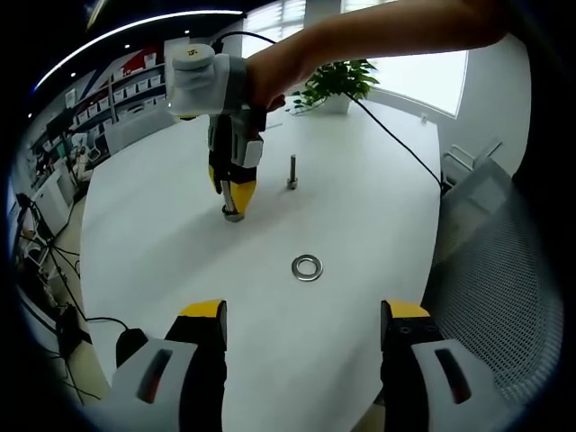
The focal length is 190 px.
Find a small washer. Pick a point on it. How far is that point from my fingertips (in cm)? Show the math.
Where the fingertips would meet: pixel (303, 310), depth ≈ 11.6 cm
Small washer: pixel (307, 278), depth ≈ 20.8 cm
Forward = object depth - fingertip depth = 20.8 - 11.6 = 9.2 cm
Right of the fingertips ≈ 0.6 cm
Down from the fingertips ≈ 0.6 cm
Distance = √(forward² + right² + down²) = √(9.2² + 0.6² + 0.6²) = 9.2 cm
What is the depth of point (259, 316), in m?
0.173
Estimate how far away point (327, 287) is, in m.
0.202
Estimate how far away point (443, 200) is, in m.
0.359
